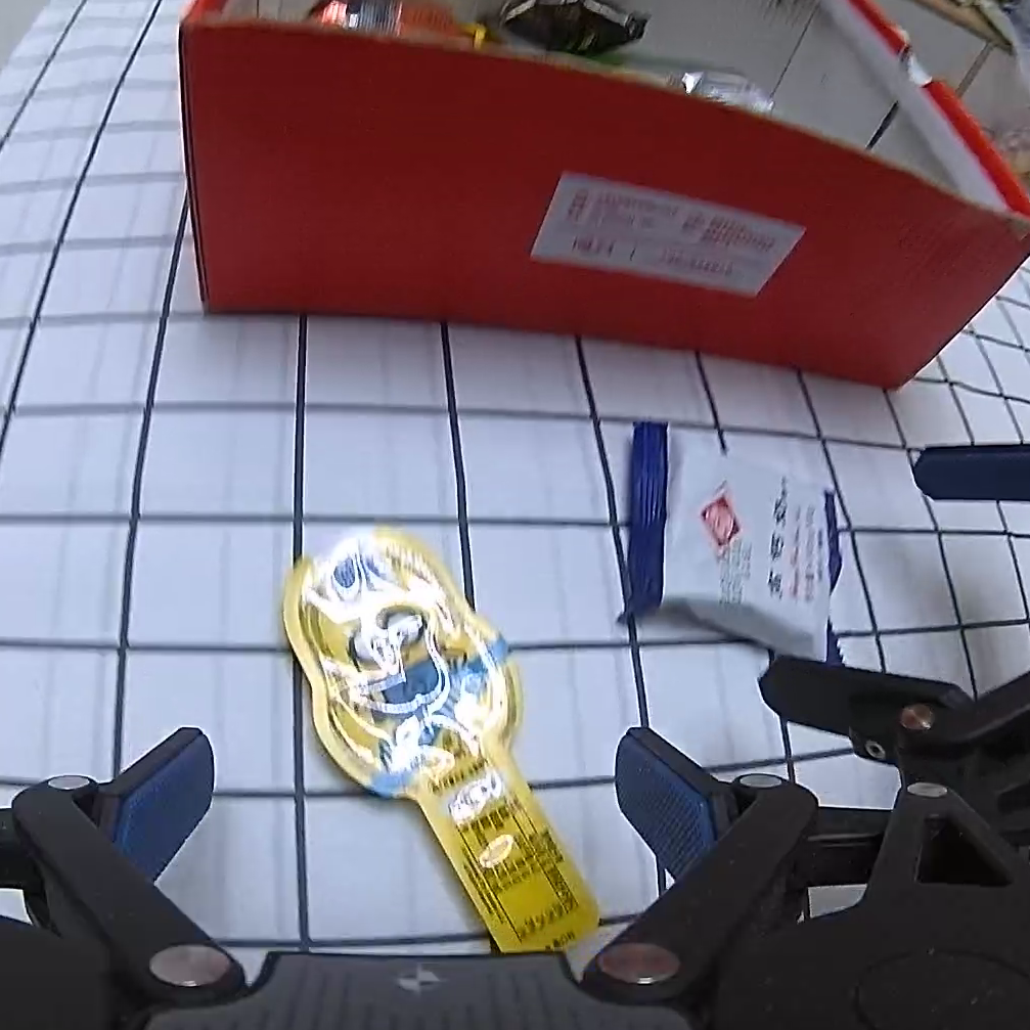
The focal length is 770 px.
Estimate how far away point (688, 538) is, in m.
0.211
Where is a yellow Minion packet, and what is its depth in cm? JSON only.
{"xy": [414, 685], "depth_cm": 19.1}
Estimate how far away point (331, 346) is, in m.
0.244
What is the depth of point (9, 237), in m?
0.250
